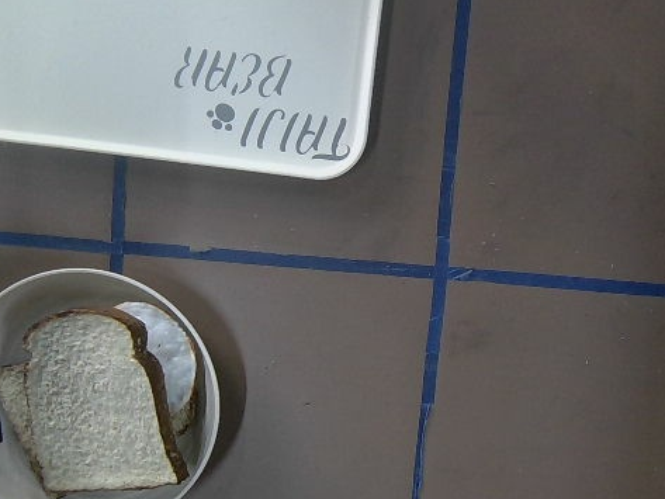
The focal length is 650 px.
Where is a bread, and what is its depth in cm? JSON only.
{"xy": [93, 428], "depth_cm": 46.0}
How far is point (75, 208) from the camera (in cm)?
48.3
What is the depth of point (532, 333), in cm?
49.0
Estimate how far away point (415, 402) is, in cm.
49.6
